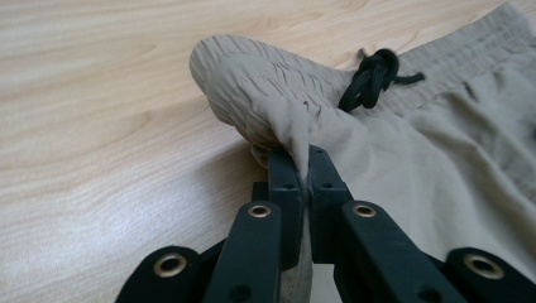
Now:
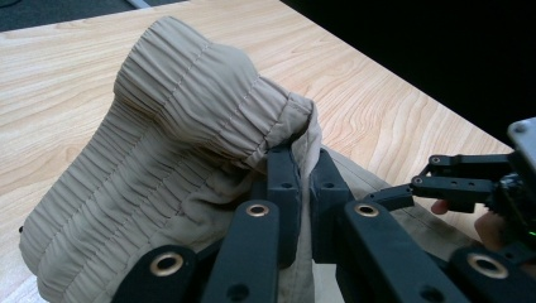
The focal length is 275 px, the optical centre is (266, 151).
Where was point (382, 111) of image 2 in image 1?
out of view
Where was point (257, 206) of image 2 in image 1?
on the gripper
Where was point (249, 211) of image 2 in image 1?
on the gripper
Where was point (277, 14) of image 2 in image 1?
out of view
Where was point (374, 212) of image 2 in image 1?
on the gripper
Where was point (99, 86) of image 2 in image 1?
out of view
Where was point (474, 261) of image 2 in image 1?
on the gripper
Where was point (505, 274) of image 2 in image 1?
on the gripper
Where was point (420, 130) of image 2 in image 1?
out of view
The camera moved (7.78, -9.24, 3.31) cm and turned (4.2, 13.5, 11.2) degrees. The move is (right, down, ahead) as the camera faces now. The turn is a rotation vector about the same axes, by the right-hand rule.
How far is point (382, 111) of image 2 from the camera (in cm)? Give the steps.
Same point in image 1: out of view, so can't triangulate
Estimated depth ≈ 35.7 cm
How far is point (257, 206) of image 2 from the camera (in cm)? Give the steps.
Same point in image 1: it moves with the camera, so can't triangulate
Estimated depth ≈ 7.3 cm
